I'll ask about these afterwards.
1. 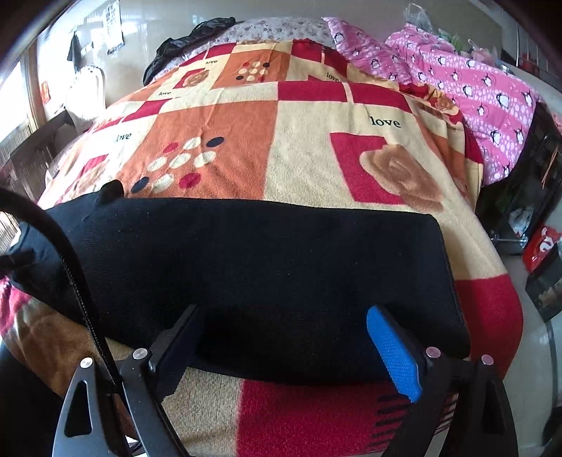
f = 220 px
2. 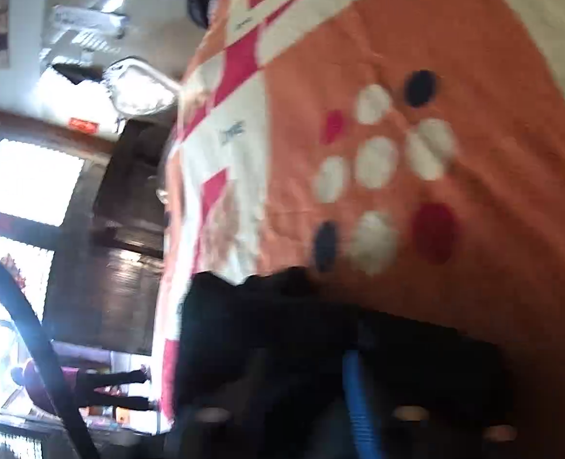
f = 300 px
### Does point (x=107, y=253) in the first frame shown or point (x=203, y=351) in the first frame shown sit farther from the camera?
point (x=107, y=253) in the first frame shown

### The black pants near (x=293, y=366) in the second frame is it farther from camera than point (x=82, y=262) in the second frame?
no

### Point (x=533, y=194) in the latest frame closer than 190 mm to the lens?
yes

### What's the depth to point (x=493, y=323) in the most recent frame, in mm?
93 mm

